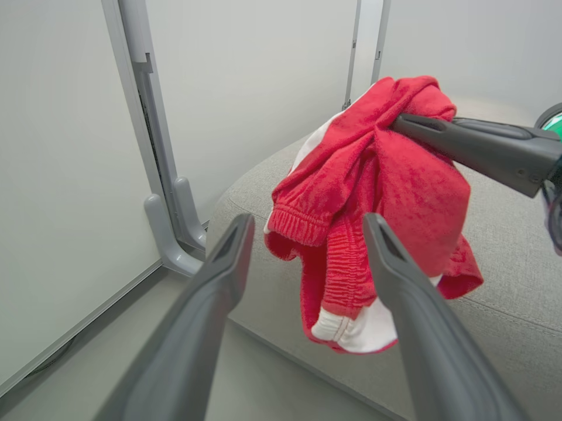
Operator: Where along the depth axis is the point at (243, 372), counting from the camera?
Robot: Somewhere near 22.0 in.
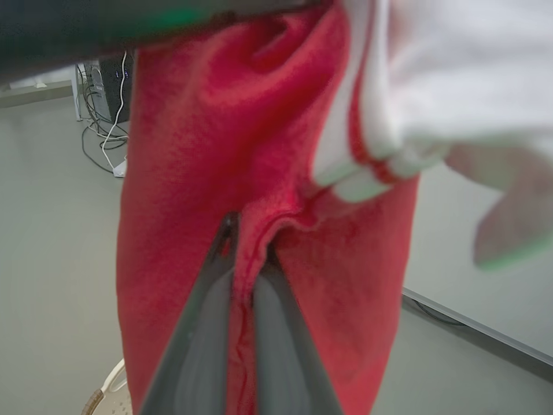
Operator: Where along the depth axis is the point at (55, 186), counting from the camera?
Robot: Somewhere near 39.0 in.
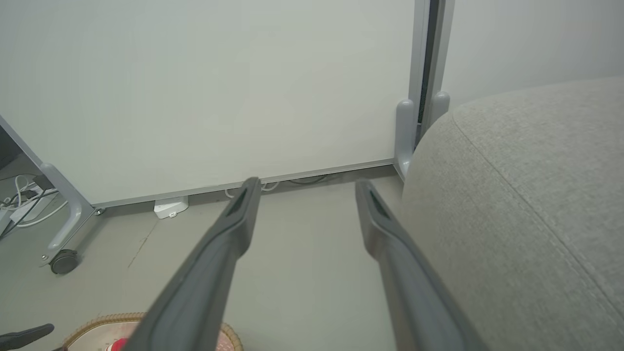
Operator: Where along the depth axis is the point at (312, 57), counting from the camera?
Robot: Somewhere near 19.0 in.
